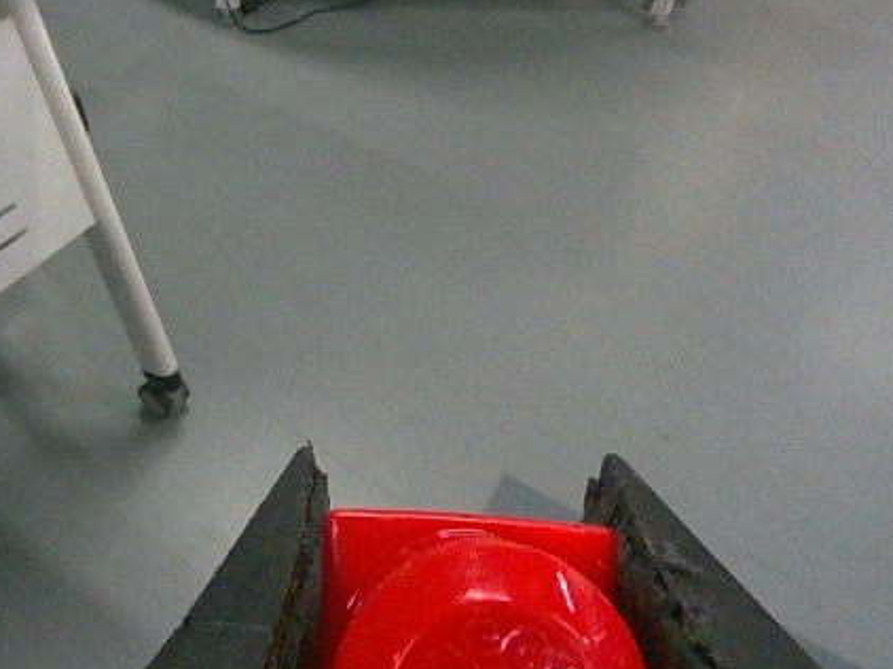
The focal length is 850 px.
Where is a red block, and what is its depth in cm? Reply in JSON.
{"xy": [475, 659], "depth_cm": 6.8}
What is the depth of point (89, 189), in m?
0.974
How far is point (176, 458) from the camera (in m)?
1.184
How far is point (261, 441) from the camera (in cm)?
121.3
